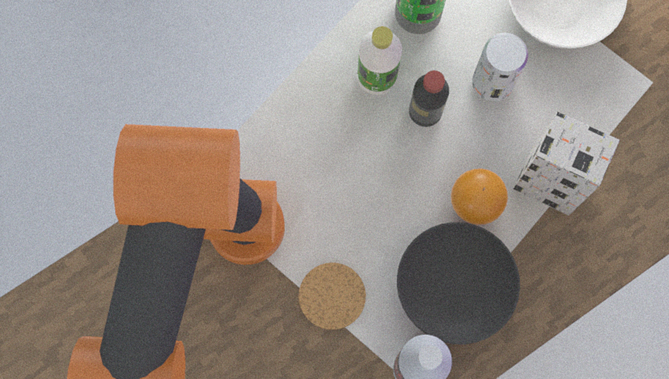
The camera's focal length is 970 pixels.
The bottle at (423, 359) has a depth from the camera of 1.23 m.
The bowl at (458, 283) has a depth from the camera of 1.45 m.
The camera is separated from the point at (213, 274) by 1.46 m.
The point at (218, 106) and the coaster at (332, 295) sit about 1.16 m from each other.
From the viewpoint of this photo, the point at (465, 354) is 1.43 m away.
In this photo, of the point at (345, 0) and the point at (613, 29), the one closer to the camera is the point at (613, 29).
